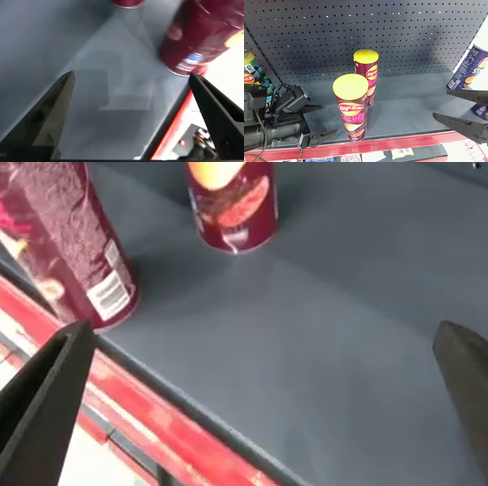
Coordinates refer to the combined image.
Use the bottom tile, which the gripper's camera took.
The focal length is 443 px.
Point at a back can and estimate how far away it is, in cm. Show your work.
Position in the image: (230, 175)
Opposite edges: (190, 182), (275, 172)
Size in pixels = sqrt((275 - 190)**2 + (182 - 172)**2) = 86 px
Real size ~ 5.7 cm
Depth = focal length * real size / size in pixels = 443 * 5.7 / 86 = 29.4 cm
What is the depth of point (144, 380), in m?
0.299
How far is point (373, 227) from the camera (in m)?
0.343
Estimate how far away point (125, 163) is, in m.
0.416
